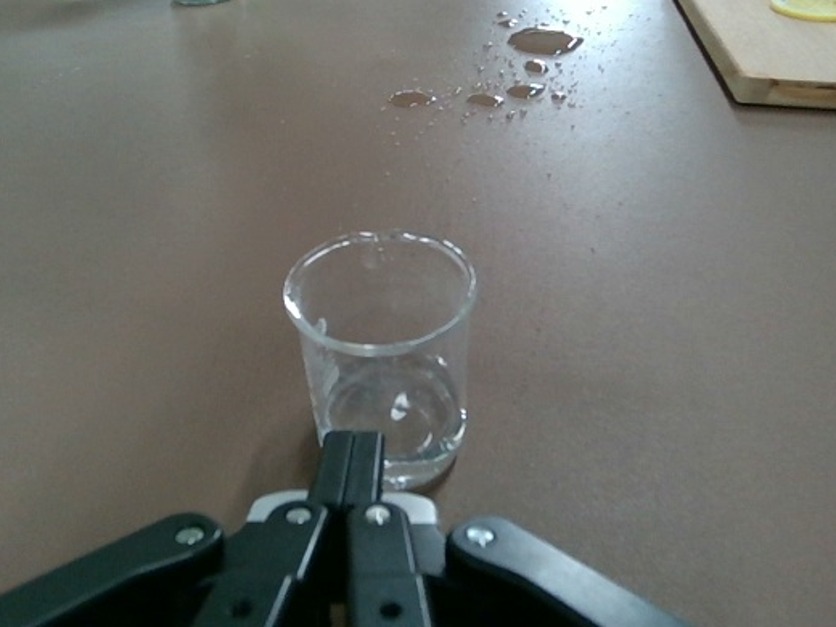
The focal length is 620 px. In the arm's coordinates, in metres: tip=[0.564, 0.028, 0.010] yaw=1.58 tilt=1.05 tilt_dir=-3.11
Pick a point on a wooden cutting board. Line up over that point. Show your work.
Wooden cutting board: at (770, 57)
Going straight down, the gripper lands at: (361, 501)
Offset right in the image ≈ 0.250 m
Offset up in the image ≈ 0.281 m
Image right, in the arm's axes = (cos(yaw), sin(yaw)) = (cos(1.58), sin(1.58)) = (-0.009, 1.000)
Image up, in the arm's axes = (-sin(yaw), cos(yaw)) = (-1.000, -0.009)
Move = offset right * image right + offset up * image up = 0.250 * (-0.009, 1.000) + 0.281 * (-1.000, -0.009) = (-0.283, 0.247) m
New position = tip + move = (0.564, 0.028) + (-0.283, 0.247) = (0.281, 0.275) m
Length of the move = sqrt((-0.283)^2 + 0.247^2) = 0.376 m
Lined up to begin with (within 0.02 m)? 0.376 >= 0.02, so no
